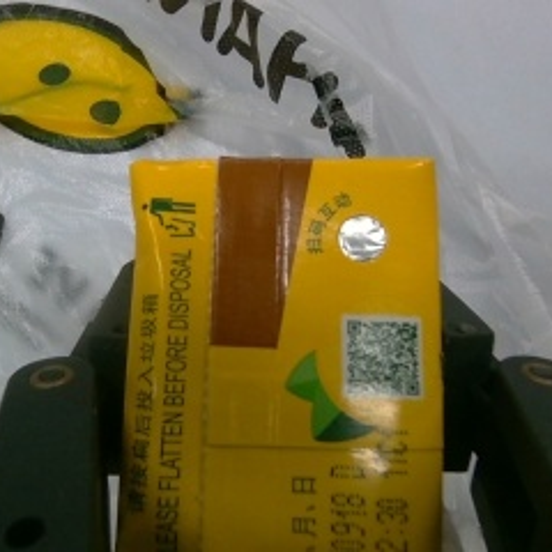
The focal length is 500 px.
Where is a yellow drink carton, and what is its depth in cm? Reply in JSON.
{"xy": [284, 355], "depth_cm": 7.0}
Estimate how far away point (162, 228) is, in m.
0.074
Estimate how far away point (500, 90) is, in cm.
17.5
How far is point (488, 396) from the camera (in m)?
0.074
